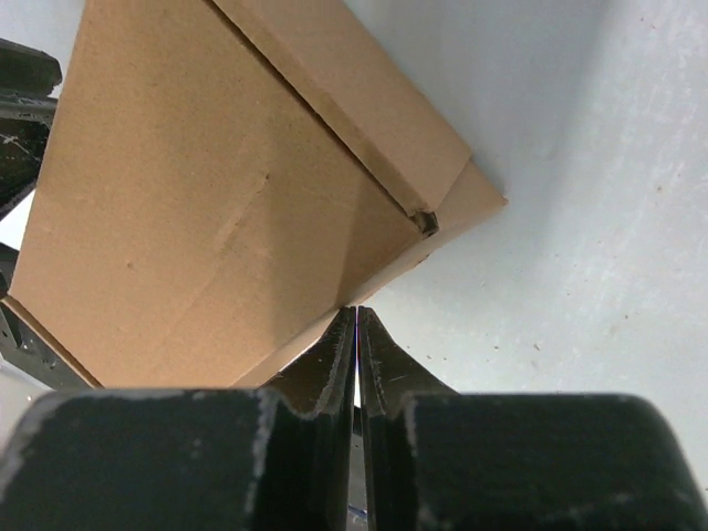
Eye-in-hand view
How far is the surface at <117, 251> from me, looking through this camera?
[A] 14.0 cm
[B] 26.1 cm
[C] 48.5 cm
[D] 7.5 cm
[A]

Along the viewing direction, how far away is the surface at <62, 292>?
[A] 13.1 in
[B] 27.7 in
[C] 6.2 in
[C]

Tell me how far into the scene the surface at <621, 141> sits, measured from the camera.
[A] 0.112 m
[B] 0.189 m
[A]

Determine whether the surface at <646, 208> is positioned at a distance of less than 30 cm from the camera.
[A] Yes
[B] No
[A]

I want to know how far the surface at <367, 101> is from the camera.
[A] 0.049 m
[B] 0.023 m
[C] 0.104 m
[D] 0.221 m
[C]

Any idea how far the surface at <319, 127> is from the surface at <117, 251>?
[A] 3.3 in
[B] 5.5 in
[A]

